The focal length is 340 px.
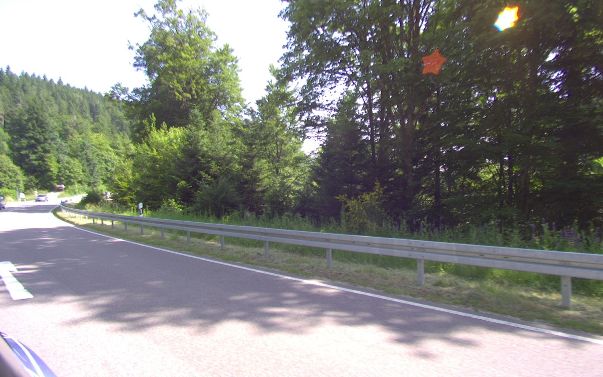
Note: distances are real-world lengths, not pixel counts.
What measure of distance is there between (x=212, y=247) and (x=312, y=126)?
36.7 feet

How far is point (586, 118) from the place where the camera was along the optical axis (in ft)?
32.5

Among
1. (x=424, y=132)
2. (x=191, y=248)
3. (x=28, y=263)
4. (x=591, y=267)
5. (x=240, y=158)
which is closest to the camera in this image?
(x=591, y=267)

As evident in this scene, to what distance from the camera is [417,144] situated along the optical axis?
54.3 feet

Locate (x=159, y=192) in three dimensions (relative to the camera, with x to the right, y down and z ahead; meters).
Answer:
(-11.37, 0.30, 27.87)

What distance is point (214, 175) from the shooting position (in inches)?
957

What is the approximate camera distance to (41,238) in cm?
1426

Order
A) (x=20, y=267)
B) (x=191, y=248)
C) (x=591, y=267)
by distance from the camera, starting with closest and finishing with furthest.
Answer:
(x=591, y=267)
(x=20, y=267)
(x=191, y=248)

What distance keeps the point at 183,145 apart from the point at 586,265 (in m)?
24.8

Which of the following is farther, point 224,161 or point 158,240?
point 224,161

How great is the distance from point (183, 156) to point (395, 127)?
1869 centimetres

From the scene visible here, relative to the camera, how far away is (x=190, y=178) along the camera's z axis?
2555 cm

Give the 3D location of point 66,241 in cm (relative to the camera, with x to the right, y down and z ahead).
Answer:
(-900, 195, 1337)

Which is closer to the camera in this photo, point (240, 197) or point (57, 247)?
point (57, 247)

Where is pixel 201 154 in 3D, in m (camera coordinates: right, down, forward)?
(-7.43, -2.43, 25.71)

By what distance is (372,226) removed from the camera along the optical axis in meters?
10.6

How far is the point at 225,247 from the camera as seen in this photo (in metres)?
11.3

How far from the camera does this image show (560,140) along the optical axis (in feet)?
39.8

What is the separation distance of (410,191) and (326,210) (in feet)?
15.2

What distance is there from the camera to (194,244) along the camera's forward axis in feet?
36.4

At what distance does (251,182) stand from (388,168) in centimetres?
971

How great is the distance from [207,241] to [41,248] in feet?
16.8

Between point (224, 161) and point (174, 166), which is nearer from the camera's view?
point (224, 161)
